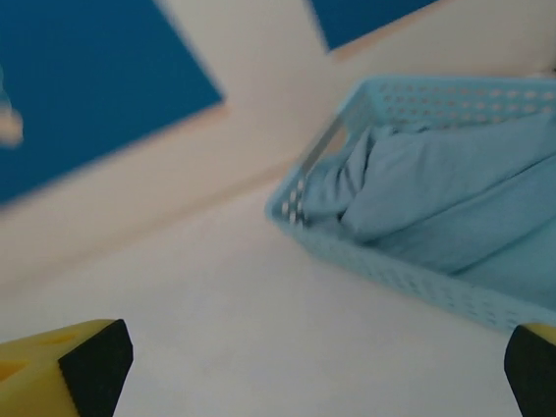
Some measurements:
The side of the gripper that the light blue lattice basket at (x=393, y=273) is on is the right.
Looking through the camera, the t-shirt at (x=462, y=193) is about 14 inches away.
With respect to the gripper tips, the lateral displacement of the t-shirt at (x=462, y=193) is 5 inches right.
Moving straight along its axis, the tool tip reaches the level of the light blue lattice basket at (x=393, y=273) after 7 inches.
